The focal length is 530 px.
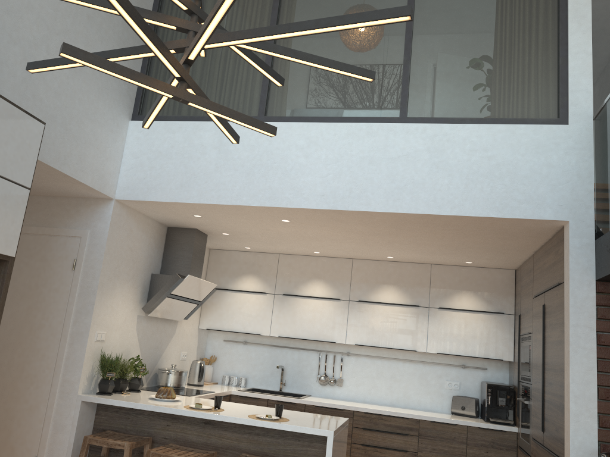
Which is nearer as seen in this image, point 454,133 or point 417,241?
point 454,133

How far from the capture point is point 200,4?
1453 millimetres

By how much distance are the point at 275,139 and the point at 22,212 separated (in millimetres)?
1928

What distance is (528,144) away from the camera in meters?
3.75

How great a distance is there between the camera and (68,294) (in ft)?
13.9

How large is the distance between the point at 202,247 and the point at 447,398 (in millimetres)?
3071

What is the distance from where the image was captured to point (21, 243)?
444 centimetres

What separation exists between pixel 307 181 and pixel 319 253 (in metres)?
1.89

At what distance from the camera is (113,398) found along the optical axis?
3.99 metres

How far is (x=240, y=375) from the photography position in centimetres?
622

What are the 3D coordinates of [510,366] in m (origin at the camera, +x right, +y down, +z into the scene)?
(2.16, 1.45, 5.54)

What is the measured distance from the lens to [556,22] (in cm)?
397

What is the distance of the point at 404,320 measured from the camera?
567 centimetres

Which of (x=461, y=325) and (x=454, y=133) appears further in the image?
(x=461, y=325)

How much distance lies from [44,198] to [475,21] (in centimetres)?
381

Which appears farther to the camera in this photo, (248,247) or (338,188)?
(248,247)

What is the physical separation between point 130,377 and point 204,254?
1399 millimetres

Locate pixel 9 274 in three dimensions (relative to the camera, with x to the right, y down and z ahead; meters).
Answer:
(-1.60, 0.25, 2.87)

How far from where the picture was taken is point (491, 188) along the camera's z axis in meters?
3.74

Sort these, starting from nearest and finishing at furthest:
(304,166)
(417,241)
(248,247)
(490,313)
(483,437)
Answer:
(304,166) → (417,241) → (483,437) → (490,313) → (248,247)

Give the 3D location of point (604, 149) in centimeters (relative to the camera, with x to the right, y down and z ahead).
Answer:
(202, -54, 357)

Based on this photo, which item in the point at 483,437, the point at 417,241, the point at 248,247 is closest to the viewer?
the point at 417,241

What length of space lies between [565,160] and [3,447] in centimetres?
466
